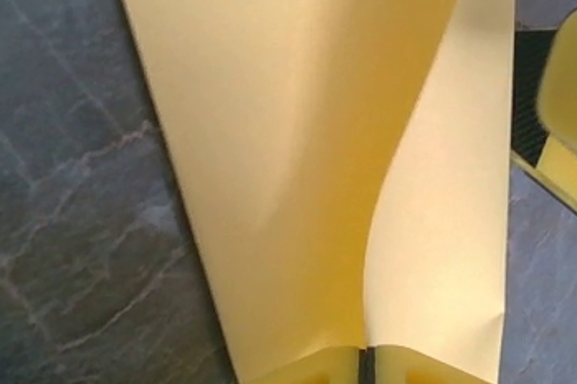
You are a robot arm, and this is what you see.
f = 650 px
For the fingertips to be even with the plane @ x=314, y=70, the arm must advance 0.020 m.
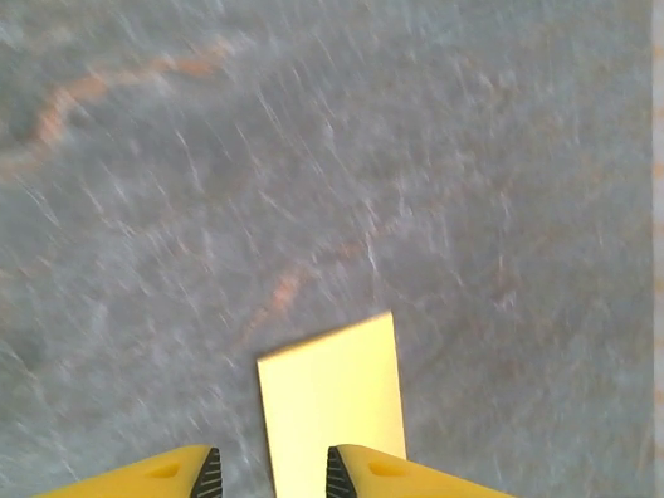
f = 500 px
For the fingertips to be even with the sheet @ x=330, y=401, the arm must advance 0.121 m.
